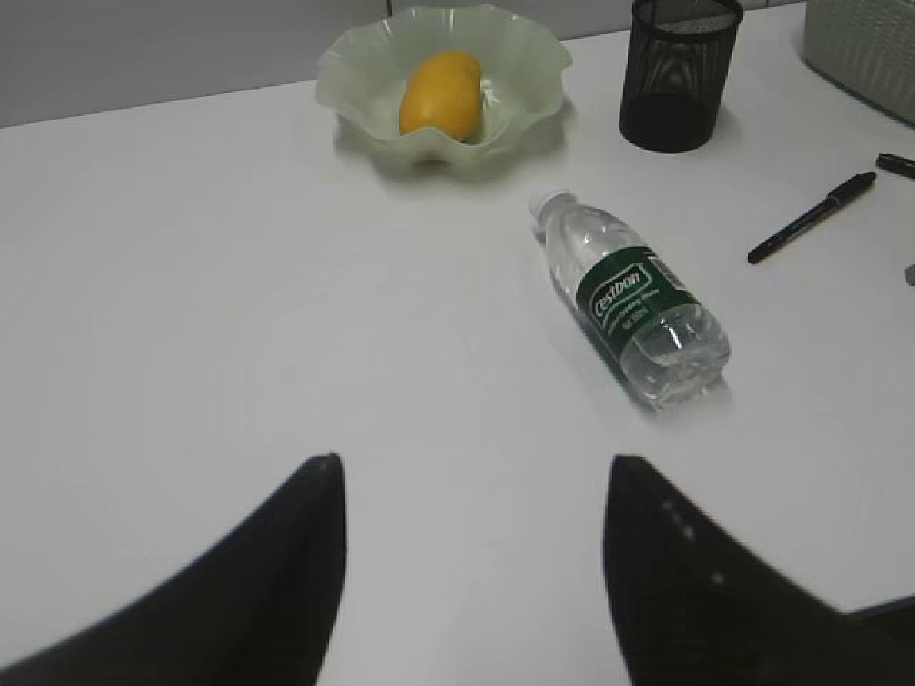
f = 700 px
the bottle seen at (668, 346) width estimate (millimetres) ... 57
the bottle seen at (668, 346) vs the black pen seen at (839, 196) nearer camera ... bottle
